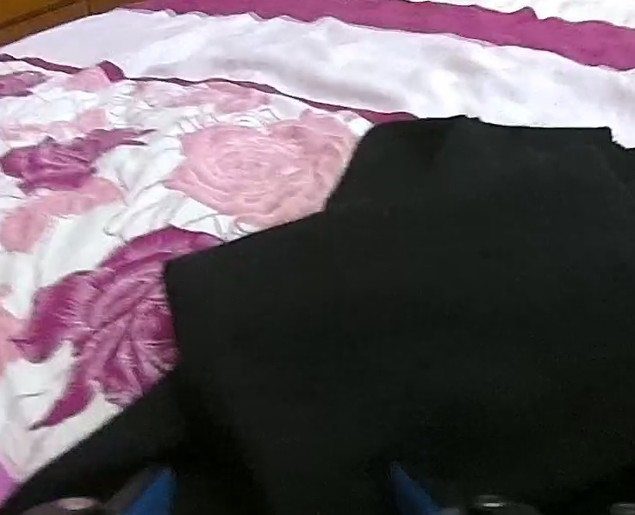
Is the surface at (x=401, y=471) further away from the camera than the surface at (x=333, y=125)?
Answer: no
Hey, which is nearer the camera, the surface at (x=397, y=15) or the surface at (x=32, y=274)?
Answer: the surface at (x=32, y=274)
Where along the depth axis is the surface at (x=218, y=395), counting from the camera?
Answer: approximately 14.9 centimeters
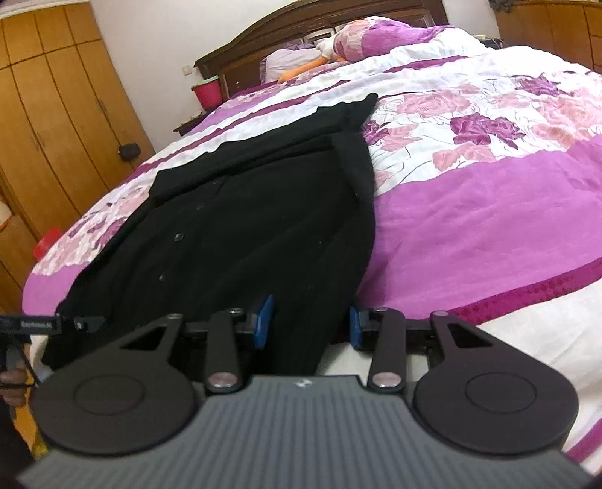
Is the surface at (x=171, y=357) further away from the camera than the surface at (x=354, y=140)?
Answer: no
Hey, which is nearer the camera, the surface at (x=117, y=151) or the surface at (x=226, y=265)?
Answer: the surface at (x=226, y=265)
Where along the depth axis is the surface at (x=88, y=105), counting from the camera?
Answer: approximately 175.7 centimeters
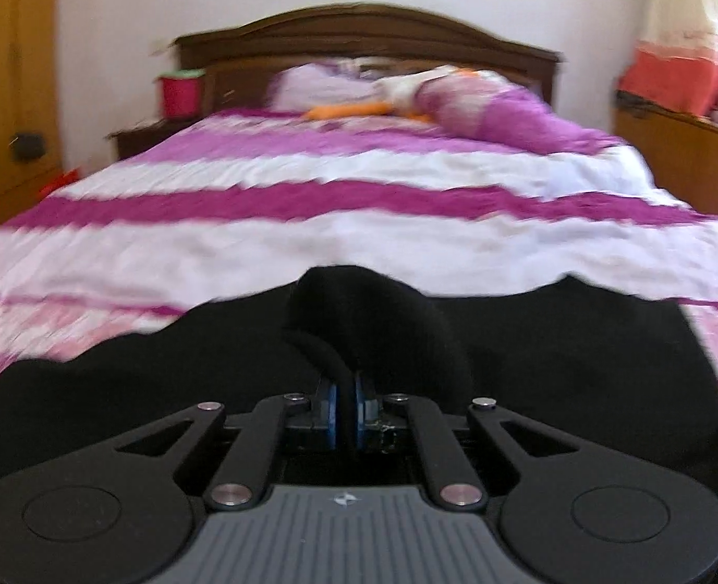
Is the surface at (x=32, y=432) further away from the camera than the surface at (x=477, y=539)?
Answer: yes
Hey, which is nearer the camera, the surface at (x=293, y=169) or the surface at (x=605, y=36)?
Answer: the surface at (x=293, y=169)
Where along the depth axis is the surface at (x=330, y=108), counting from the camera?
Answer: approximately 139.8 centimeters
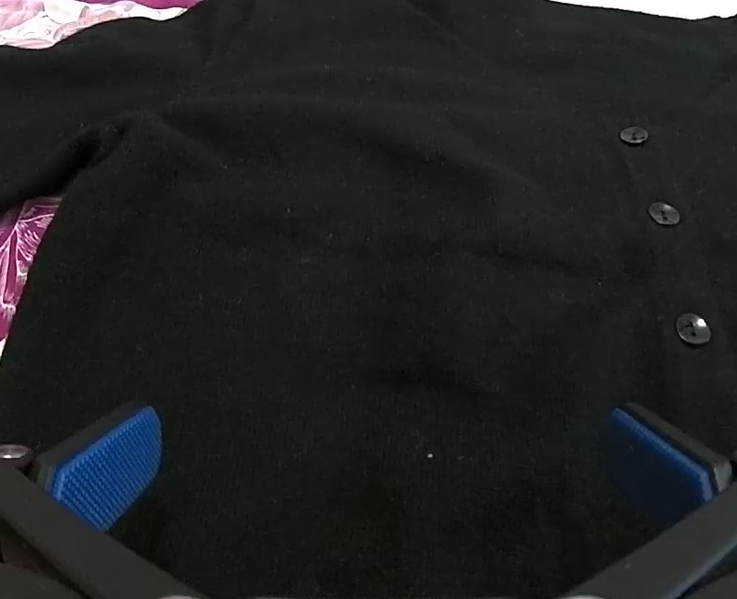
Is the surface at (x=584, y=451) further away from the camera than the surface at (x=317, y=145)?
Answer: no
Hey, which is nearer the camera, the surface at (x=18, y=37) or the surface at (x=344, y=293)?
Answer: the surface at (x=344, y=293)
Where along the depth axis is the surface at (x=138, y=385), counting from the camera?
Answer: approximately 18.9 centimeters
